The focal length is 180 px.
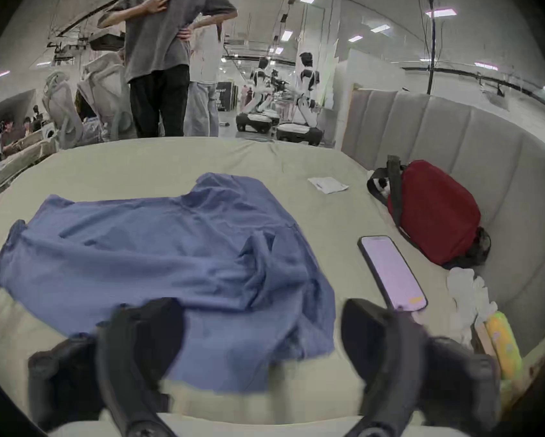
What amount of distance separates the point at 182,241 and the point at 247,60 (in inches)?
280.19

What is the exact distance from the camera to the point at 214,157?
0.571 meters

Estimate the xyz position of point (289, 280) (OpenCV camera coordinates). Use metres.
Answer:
(0.019, 0.071, 0.201)

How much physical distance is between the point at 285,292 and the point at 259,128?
11.743 feet

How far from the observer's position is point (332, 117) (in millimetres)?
2752

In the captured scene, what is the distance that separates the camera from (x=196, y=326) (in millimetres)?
158

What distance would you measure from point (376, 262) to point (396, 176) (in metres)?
0.223

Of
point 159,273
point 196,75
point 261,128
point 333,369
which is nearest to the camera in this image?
point 333,369

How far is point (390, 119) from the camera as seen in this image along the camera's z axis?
19.63 inches

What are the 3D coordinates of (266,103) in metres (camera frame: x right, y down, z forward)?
(-0.108, -2.424, 3.394)

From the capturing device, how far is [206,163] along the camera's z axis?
1.707ft

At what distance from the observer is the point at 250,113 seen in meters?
3.271

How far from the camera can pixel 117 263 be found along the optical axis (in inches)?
7.29

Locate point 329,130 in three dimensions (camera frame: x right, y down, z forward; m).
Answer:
(1.027, -1.563, 2.946)

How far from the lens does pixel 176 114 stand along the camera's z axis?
0.820 meters

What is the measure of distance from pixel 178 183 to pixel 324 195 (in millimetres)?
364

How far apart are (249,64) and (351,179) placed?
6739mm

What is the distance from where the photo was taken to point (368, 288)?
0.236 m

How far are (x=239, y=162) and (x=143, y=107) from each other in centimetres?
72.7

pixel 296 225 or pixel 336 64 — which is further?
pixel 336 64

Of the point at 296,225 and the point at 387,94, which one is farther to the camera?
the point at 387,94

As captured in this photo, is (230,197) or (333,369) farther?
(230,197)

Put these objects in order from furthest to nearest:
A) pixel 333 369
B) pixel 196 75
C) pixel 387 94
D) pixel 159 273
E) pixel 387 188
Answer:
pixel 196 75, pixel 387 94, pixel 387 188, pixel 159 273, pixel 333 369
